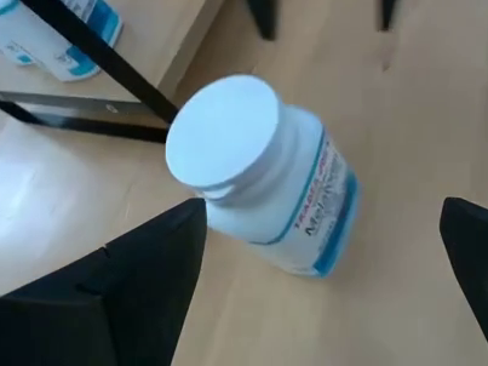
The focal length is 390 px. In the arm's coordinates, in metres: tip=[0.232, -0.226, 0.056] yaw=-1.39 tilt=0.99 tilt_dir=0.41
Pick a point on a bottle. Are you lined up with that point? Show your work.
Bottle: pixel (263, 177)
Spot straight below the gripper: (363, 284)
Error right in the picture ≈ -0.014 m
Error up in the picture ≈ 0.011 m
Picture right, in the arm's axes = (cos(yaw), sin(yaw)) = (cos(-1.39), sin(-1.39)) = (0.180, -0.984)
Picture up, in the arm's axes = (-sin(yaw), cos(yaw)) = (0.984, 0.180)
Move = error right · picture right + error up · picture up = -0.014 · (0.180, -0.984) + 0.011 · (0.984, 0.180) = (0.008, 0.016) m
New position = tip + move = (0.232, -0.226) + (0.008, 0.016) = (0.240, -0.210) m
Distance to move = √(0.008² + 0.016²) = 0.018 m
Lined up (within 0.02 m)? 0.018 < 0.02, so yes
